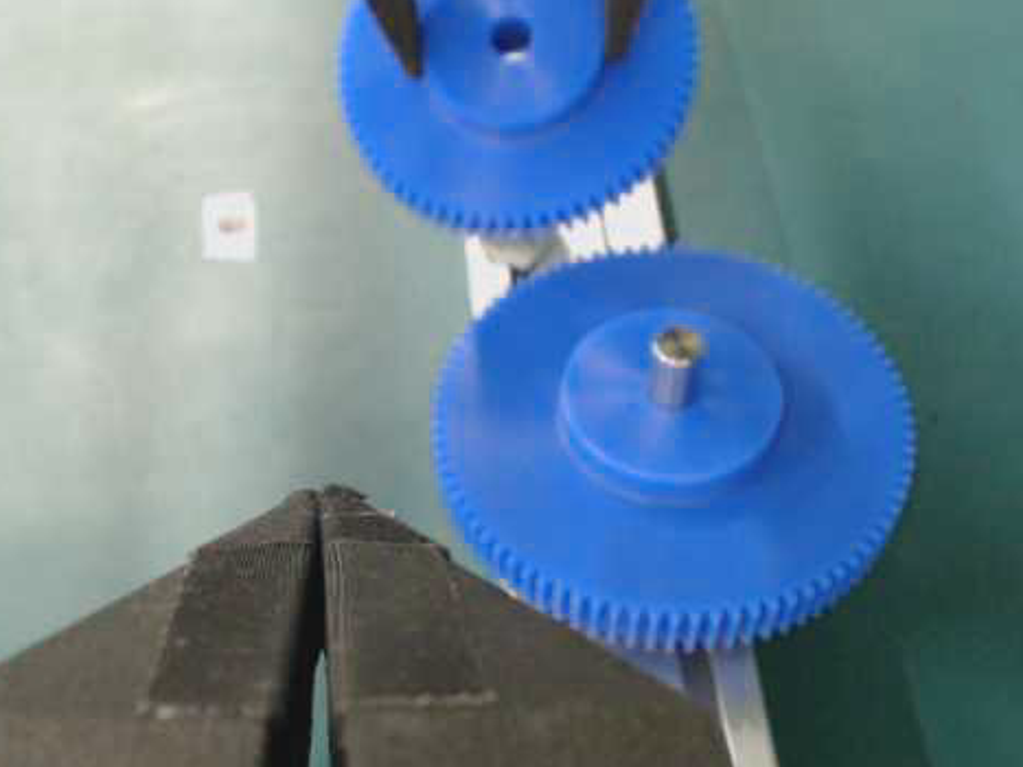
distance from camera to the small blue plastic toothed gear at (x=706, y=522) (inches):
14
width of the small blue plastic toothed gear at (x=706, y=522) (inches):
5
